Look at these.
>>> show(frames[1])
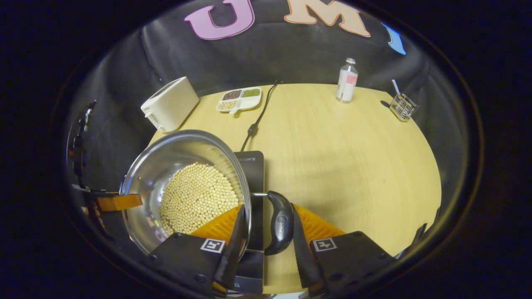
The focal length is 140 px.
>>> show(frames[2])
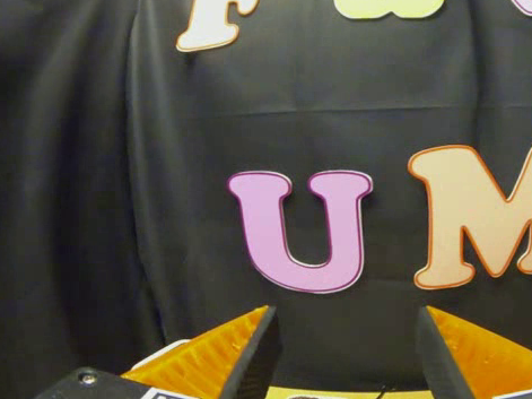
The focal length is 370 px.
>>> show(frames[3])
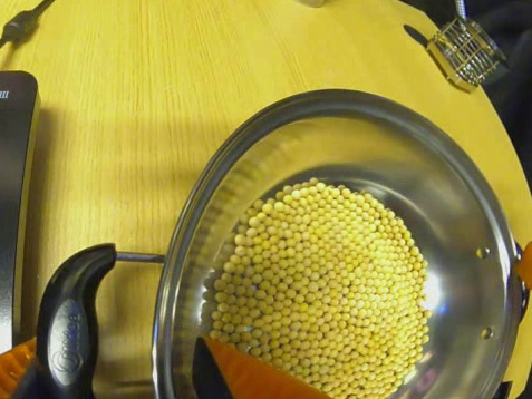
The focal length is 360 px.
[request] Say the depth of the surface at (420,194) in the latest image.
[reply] 260 millimetres.
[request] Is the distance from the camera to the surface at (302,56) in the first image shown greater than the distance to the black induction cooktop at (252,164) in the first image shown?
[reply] Yes.
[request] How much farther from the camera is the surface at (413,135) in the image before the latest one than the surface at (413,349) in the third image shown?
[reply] 364 millimetres.
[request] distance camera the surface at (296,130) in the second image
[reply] 702 millimetres.
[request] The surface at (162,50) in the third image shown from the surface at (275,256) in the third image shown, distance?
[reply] 205 millimetres.
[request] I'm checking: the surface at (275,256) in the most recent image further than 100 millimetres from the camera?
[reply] Yes.
